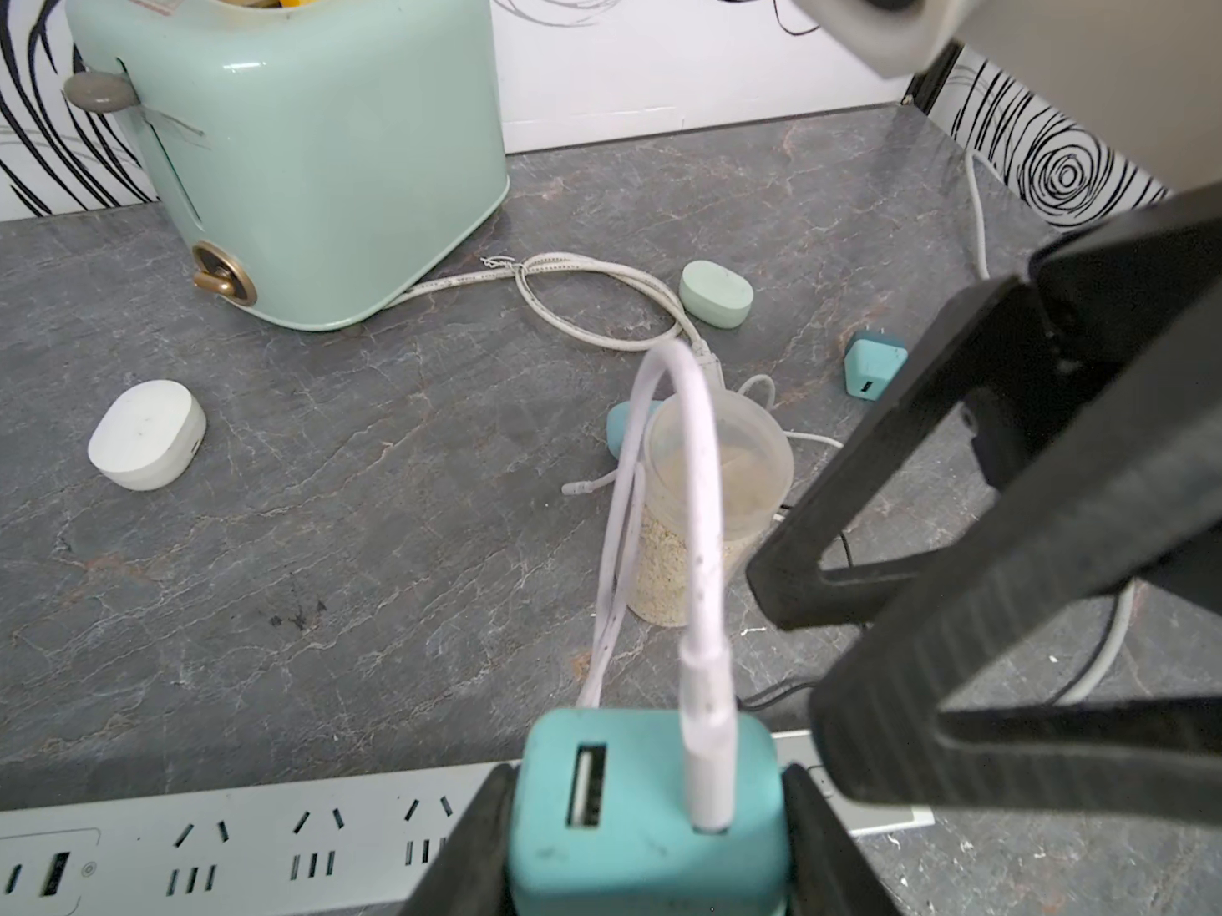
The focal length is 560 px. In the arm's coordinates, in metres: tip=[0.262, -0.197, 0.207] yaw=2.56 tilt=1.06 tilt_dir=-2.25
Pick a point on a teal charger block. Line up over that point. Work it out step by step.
Teal charger block: at (636, 887)
Spot straight below the gripper: (646, 782)
Gap right in the image ≈ -0.006 m
Gap up in the image ≈ -0.013 m
Image right, in the arm's axes = (cos(yaw), sin(yaw)) = (cos(2.56), sin(2.56)) = (-0.836, 0.549)
Image up, in the arm's axes = (-sin(yaw), cos(yaw)) = (-0.549, -0.836)
Move = gap right × image right + gap up × image up = -0.006 × (-0.836, 0.549) + (-0.013) × (-0.549, -0.836) = (0.012, 0.008) m
Target = tip + move = (0.262, -0.197) + (0.012, 0.008) = (0.274, -0.189) m
Distance to move = √(0.012² + 0.008²) = 0.014 m
Lined up before the move (within 0.02 m)? 0.014 < 0.02, so yes
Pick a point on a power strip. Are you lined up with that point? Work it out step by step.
Power strip: at (34, 880)
Spot straight below the gripper: (646, 782)
Gap right in the image ≈ -0.200 m
Gap up in the image ≈ -0.014 m
Image right, in the arm's axes = (cos(yaw), sin(yaw)) = (cos(2.56), sin(2.56)) = (-0.836, 0.549)
Image up, in the arm's axes = (-sin(yaw), cos(yaw)) = (-0.549, -0.836)
Move = gap right × image right + gap up × image up = -0.200 × (-0.836, 0.549) + (-0.014) × (-0.549, -0.836) = (0.175, -0.098) m
Target = tip + move = (0.262, -0.197) + (0.175, -0.098) = (0.437, -0.295) m
Distance to move = √(0.175² + (-0.098)²) = 0.201 m
Lined up (within 0.02 m)? 0.201 ≥ 0.02, so no
